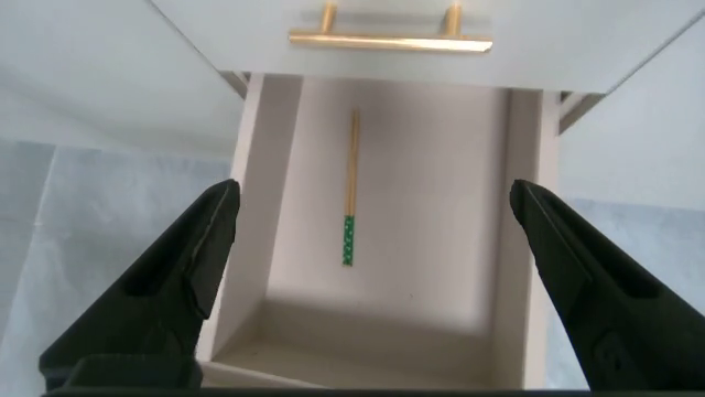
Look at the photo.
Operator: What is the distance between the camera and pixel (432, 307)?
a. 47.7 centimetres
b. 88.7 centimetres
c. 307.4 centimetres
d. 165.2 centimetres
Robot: a
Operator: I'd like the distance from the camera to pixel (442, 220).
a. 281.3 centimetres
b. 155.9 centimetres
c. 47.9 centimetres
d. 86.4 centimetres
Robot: c
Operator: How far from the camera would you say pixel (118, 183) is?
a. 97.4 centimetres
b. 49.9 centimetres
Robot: a
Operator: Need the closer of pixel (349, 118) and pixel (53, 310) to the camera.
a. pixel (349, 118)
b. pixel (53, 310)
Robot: a
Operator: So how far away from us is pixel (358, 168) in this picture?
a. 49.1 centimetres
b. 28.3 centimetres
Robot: a
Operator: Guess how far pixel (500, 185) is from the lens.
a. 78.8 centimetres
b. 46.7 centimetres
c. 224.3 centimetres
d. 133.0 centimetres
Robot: b
